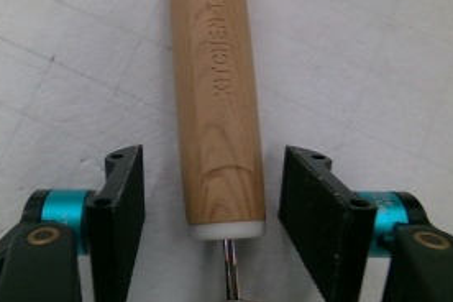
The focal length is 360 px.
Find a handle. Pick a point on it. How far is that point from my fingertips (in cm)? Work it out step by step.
Where the fingertips would meet: at (211, 177), depth: about 11.2 cm
Handle: at (214, 63), depth: about 9.4 cm
Forward = object depth - fingertip depth = 9.4 - 11.2 = -1.8 cm
Right of the fingertips: about -0.1 cm
Down from the fingertips: about -3.1 cm
Total distance = sqrt(forward^2 + right^2 + down^2) = sqrt((-1.8)^2 + (-0.1)^2 + (-3.1)^2) = 3.6 cm
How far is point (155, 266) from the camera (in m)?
0.105
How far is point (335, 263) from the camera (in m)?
0.070
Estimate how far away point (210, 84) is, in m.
0.093
